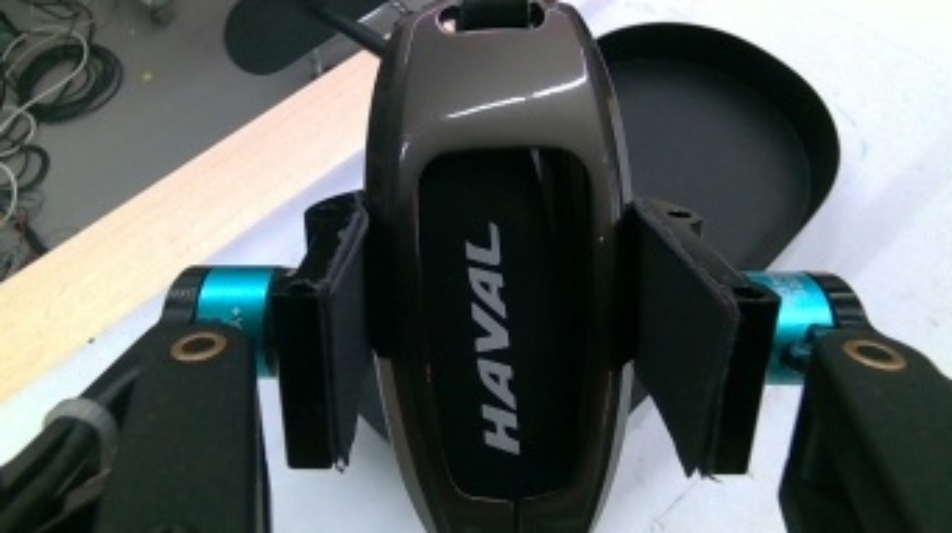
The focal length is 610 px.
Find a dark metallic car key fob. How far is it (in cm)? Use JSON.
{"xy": [498, 191], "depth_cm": 8.1}
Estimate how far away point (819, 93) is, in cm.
36.5
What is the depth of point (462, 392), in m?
0.08
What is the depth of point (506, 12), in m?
0.09
